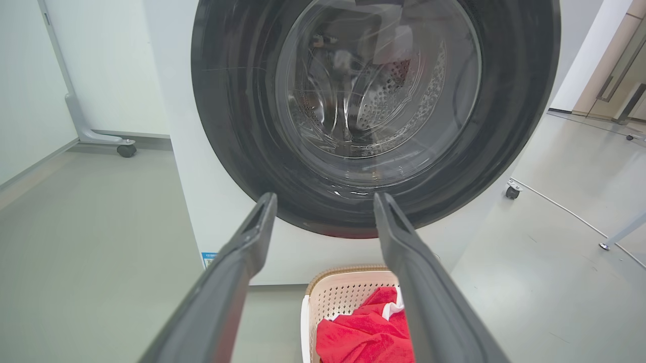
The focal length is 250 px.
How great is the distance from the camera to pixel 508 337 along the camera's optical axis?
24.01 inches

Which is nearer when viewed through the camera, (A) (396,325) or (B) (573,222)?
(A) (396,325)

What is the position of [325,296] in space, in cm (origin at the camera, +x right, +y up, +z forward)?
(0.5, -21.2, 50.7)

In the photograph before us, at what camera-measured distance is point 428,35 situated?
334 millimetres

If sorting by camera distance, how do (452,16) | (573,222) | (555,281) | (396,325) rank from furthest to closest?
1. (573,222)
2. (555,281)
3. (396,325)
4. (452,16)

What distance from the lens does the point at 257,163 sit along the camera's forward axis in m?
0.39

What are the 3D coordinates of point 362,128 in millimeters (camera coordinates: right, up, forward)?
(69, 116, 435)

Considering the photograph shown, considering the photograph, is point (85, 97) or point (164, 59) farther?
point (85, 97)

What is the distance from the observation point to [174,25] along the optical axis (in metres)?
0.29

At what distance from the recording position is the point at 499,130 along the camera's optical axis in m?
0.39

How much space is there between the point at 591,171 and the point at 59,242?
2.75 m

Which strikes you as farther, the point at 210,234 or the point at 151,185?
the point at 151,185

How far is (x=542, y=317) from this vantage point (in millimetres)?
673

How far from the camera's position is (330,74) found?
37.2 centimetres

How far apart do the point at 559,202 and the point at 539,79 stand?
130.7cm

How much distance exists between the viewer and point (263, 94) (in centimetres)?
34.0

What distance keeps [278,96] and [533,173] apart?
1749mm

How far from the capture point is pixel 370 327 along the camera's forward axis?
0.47 meters

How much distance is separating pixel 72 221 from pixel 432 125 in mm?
966

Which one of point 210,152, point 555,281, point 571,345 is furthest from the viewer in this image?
point 555,281

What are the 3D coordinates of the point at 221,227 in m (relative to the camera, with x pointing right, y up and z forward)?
(-0.199, -0.067, 0.480)

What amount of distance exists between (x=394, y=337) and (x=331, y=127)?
38.7 cm

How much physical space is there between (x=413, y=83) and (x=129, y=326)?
27.99 inches
